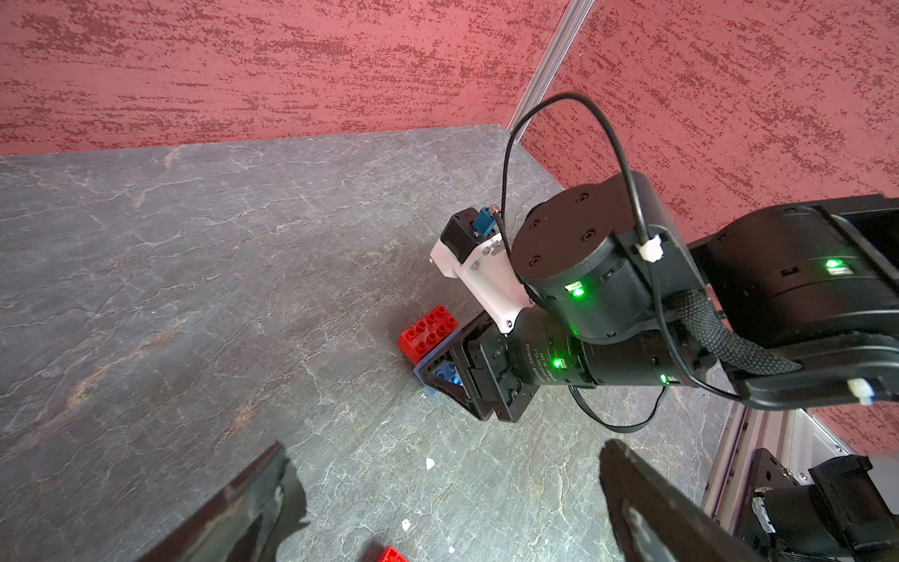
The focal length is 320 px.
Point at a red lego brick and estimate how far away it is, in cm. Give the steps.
Position in the image: (419, 338)
Opposite edges: (404, 353), (448, 312)
Apparent size = sqrt((448 - 404)^2 + (353 - 312)^2) = 60 px
Physical size ≈ 6.6 cm
Distance = focal length * physical size / apparent size = 320 * 6.6 / 60 = 35.2 cm
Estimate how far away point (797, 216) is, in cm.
16.3
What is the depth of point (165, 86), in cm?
36.7
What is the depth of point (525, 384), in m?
0.247
